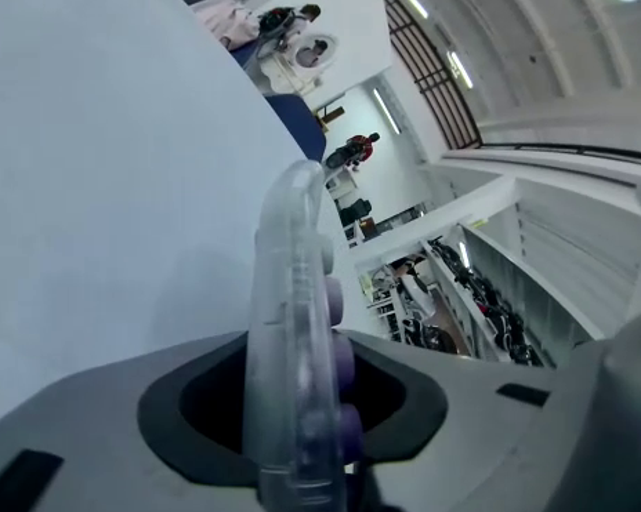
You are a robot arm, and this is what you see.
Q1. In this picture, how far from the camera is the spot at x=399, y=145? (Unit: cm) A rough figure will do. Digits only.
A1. 463

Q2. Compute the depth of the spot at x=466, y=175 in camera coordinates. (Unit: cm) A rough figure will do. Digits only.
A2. 288

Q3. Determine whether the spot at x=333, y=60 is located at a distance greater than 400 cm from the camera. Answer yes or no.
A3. No.

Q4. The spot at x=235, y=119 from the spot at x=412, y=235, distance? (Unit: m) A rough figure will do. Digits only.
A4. 2.18

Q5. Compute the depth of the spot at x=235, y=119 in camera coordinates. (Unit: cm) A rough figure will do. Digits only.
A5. 25

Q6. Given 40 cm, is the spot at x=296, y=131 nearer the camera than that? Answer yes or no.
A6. No.

